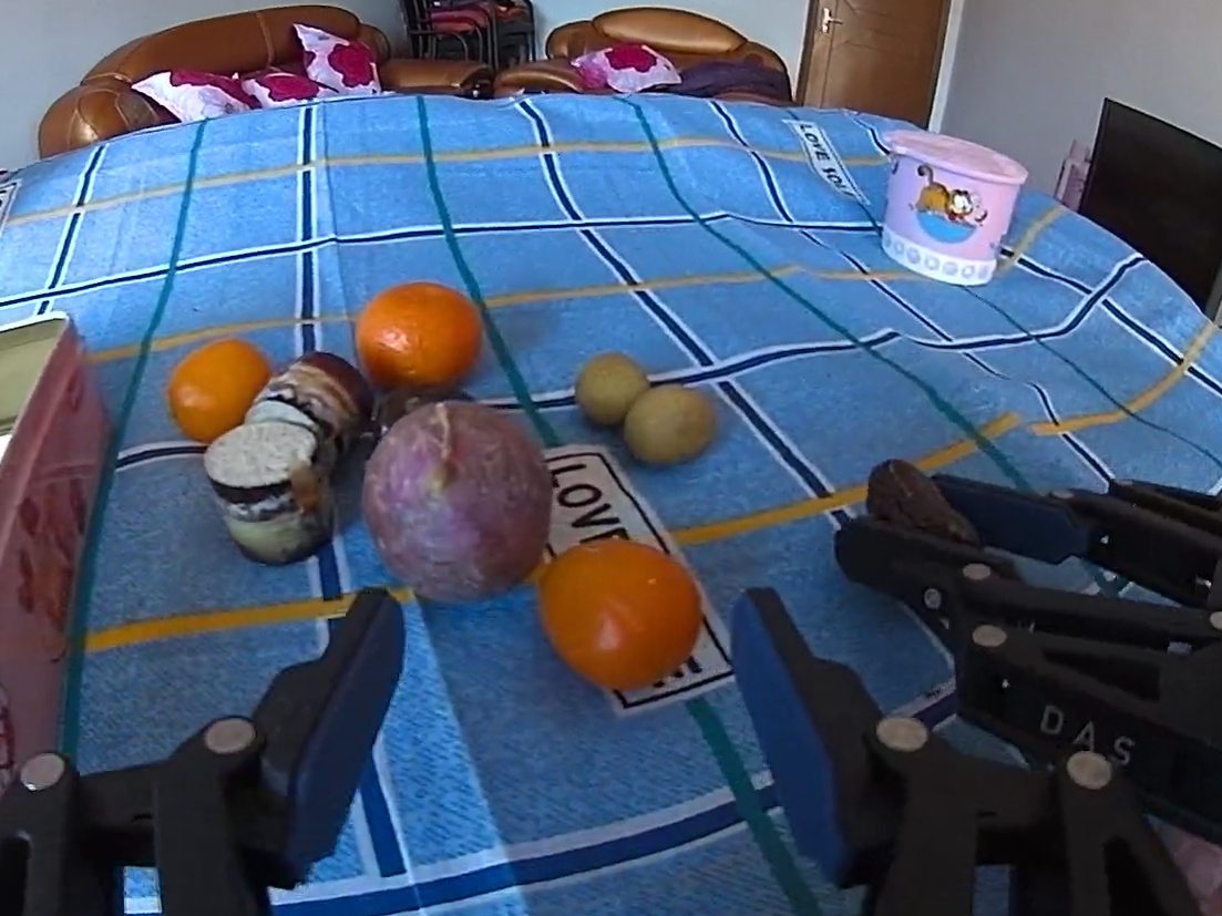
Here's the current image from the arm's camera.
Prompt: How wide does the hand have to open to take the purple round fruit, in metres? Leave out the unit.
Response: 0.044

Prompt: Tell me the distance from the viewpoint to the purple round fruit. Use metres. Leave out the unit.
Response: 0.144

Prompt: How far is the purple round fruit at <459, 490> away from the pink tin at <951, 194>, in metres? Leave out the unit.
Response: 0.371

